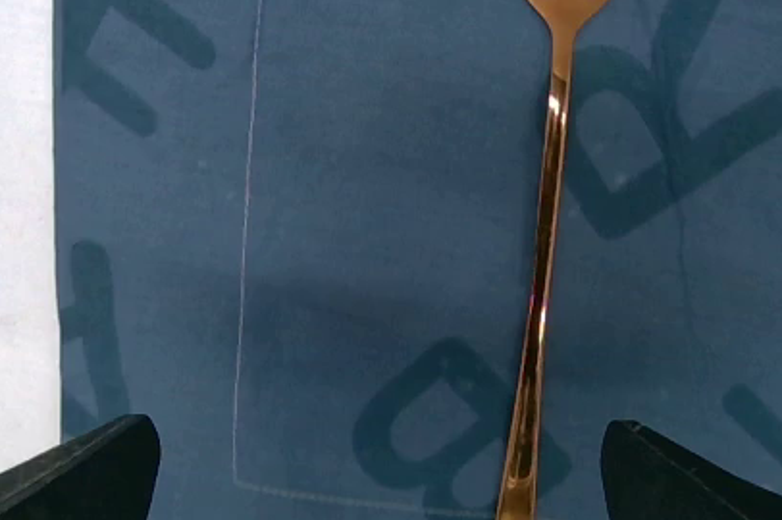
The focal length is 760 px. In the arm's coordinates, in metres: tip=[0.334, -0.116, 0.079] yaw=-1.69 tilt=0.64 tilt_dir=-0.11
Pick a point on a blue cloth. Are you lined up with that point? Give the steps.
Blue cloth: pixel (295, 226)
Where the gripper would land if lowered vertically: (387, 361)
Error right in the picture ≈ -0.024 m
Error up in the picture ≈ 0.036 m
Picture right, in the arm's axes = (cos(yaw), sin(yaw)) = (cos(-1.69), sin(-1.69)) = (-0.119, -0.993)
Picture up, in the arm's axes = (-sin(yaw), cos(yaw)) = (0.993, -0.119)
Move = error right · picture right + error up · picture up = -0.024 · (-0.119, -0.993) + 0.036 · (0.993, -0.119) = (0.039, 0.020) m
New position = tip + move = (0.334, -0.116) + (0.039, 0.020) = (0.373, -0.096) m
Distance to move = √(0.039² + 0.020²) = 0.044 m
Lined up (within 0.02 m)? 0.044 ≥ 0.02, so no
